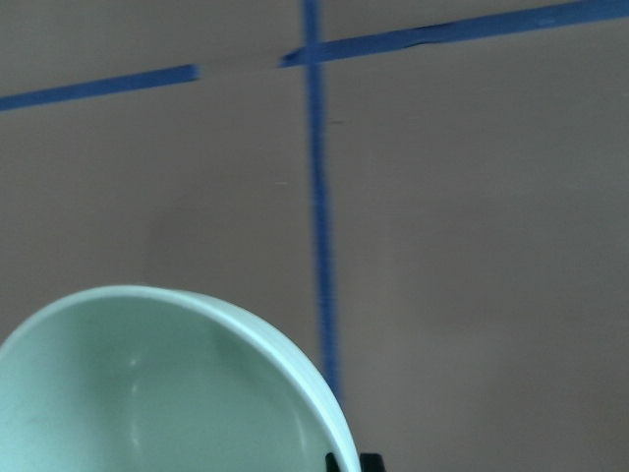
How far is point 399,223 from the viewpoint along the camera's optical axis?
0.759 feet

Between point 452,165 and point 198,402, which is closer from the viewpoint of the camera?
point 198,402

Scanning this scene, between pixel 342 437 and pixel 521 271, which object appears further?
pixel 521 271

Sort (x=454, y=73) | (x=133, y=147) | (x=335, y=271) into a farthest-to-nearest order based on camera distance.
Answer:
(x=133, y=147) > (x=335, y=271) > (x=454, y=73)

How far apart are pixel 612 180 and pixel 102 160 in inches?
11.20

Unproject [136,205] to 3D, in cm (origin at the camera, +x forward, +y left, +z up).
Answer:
(28.5, 11.2, 1.8)

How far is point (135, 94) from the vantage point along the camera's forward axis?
0.927ft

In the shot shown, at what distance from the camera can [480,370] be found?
0.720 feet

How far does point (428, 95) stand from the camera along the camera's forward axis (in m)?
0.225

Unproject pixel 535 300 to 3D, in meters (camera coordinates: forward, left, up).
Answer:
(0.211, -0.102, -0.031)

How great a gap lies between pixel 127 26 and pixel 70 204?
0.395 ft

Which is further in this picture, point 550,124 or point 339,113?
point 339,113

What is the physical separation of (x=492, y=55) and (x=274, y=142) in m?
0.118

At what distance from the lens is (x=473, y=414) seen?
220 millimetres

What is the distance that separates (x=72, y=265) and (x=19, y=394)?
14.1 centimetres

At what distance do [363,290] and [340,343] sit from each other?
1.24 inches

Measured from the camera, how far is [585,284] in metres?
0.205

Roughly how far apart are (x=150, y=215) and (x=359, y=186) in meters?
0.133

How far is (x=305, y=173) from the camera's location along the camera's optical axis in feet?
0.814

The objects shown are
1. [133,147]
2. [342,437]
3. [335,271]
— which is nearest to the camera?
[342,437]

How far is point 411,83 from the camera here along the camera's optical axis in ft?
0.748

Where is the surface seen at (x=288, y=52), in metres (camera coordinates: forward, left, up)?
(0.249, 0.015, 0.100)

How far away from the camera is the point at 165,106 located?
276 mm
